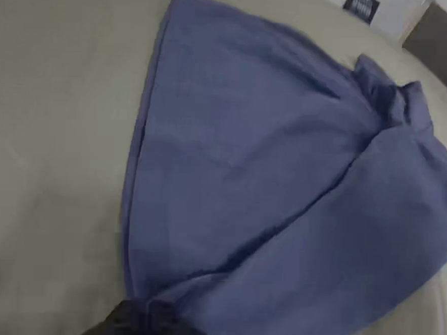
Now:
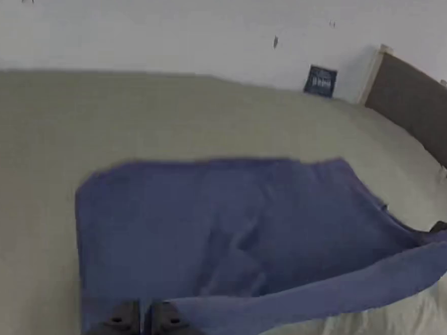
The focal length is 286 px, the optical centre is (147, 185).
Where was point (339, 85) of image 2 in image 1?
[379, 16]
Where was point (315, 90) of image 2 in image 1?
[354, 12]
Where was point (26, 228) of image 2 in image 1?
out of view
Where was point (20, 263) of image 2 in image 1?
out of view
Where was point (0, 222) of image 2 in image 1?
out of view
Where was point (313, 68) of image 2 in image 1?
out of view
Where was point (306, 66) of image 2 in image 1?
out of view
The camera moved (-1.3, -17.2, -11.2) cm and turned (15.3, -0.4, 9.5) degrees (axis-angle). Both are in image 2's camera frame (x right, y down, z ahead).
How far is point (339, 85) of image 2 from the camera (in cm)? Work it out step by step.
In image 1: (379, 16)
Lens distortion: too large to triangulate
Estimated depth ≈ 115.6 cm
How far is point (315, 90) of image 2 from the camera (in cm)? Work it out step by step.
In image 1: (354, 12)
Lens distortion: too large to triangulate
Estimated depth ≈ 117.3 cm
